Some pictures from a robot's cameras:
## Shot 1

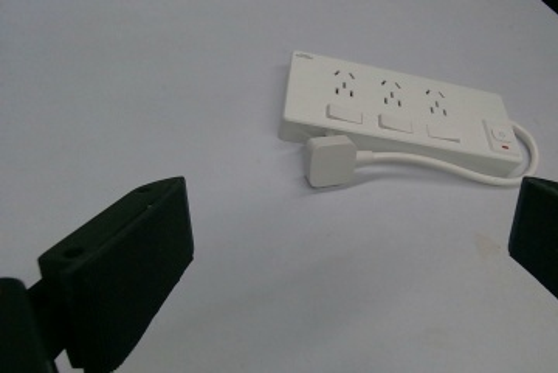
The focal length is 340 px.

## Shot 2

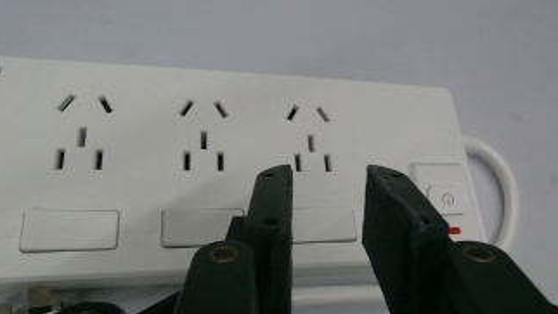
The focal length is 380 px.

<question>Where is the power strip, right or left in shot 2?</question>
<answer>left</answer>
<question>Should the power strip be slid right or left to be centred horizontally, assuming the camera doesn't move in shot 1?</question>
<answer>left</answer>
